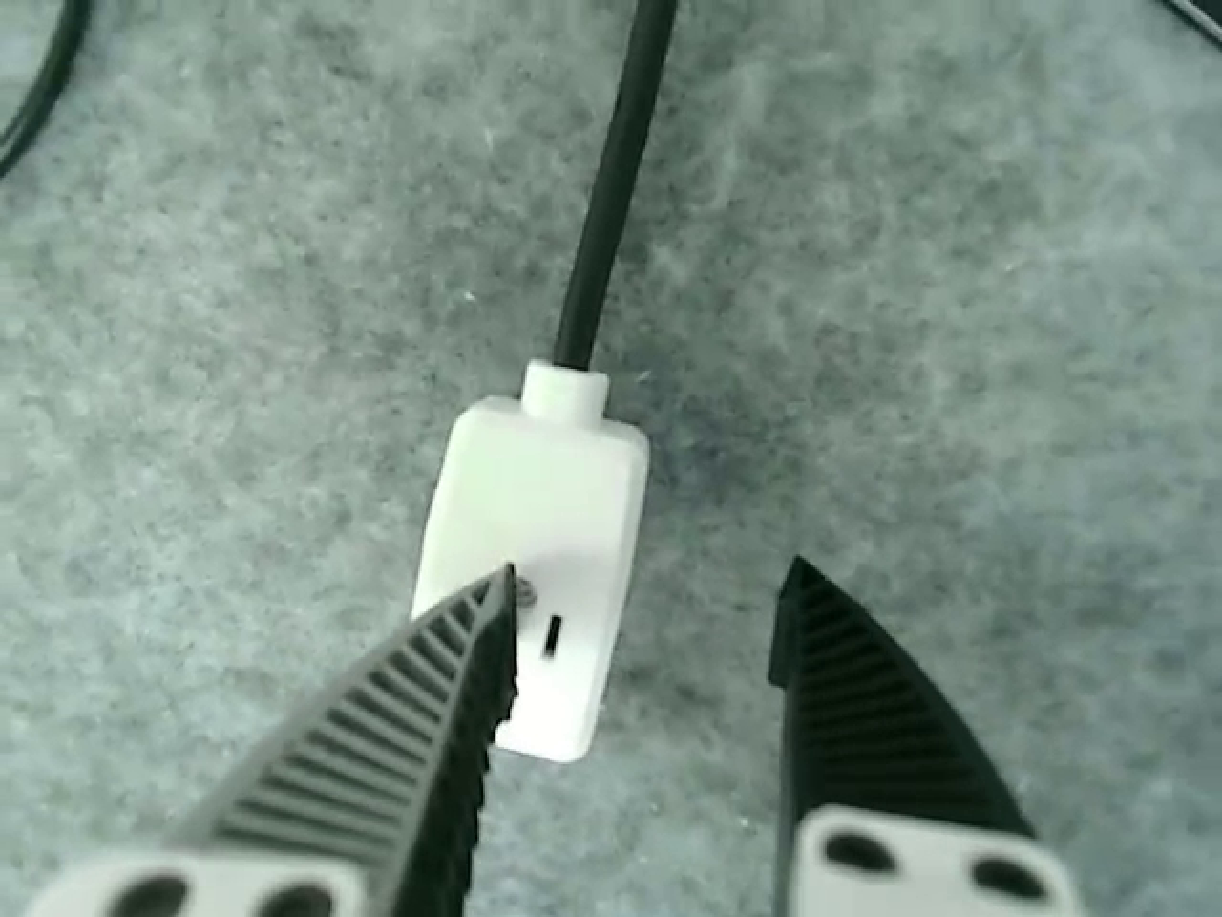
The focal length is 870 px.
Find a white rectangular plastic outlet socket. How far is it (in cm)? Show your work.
Position in the image: (541, 486)
Endpoints: (426, 534), (630, 579)
Span in pixels = √((630 - 426)² + (579 - 534)²) = 209 px
Real span ≈ 2.8 cm
Distance = focal length · real span / span in pixels = 870 · 2.8 / 209 = 11.7 cm
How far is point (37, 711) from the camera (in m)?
0.14
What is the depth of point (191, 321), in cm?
11.9
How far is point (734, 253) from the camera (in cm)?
10.9
